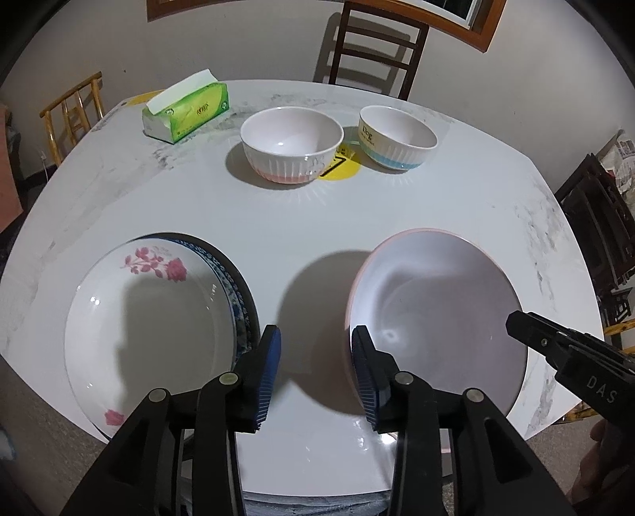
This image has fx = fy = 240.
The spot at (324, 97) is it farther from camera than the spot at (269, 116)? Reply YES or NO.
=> YES
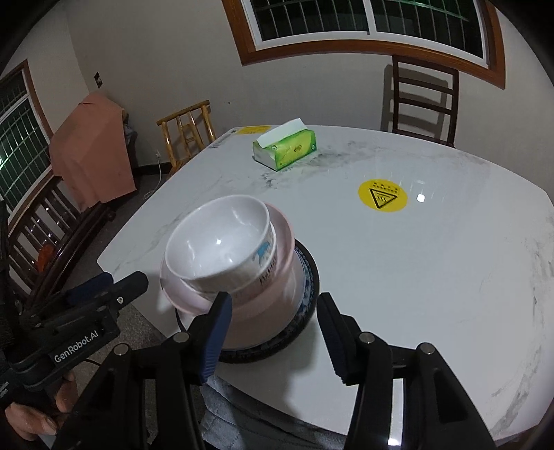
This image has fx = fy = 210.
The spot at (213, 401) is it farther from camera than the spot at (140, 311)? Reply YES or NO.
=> NO
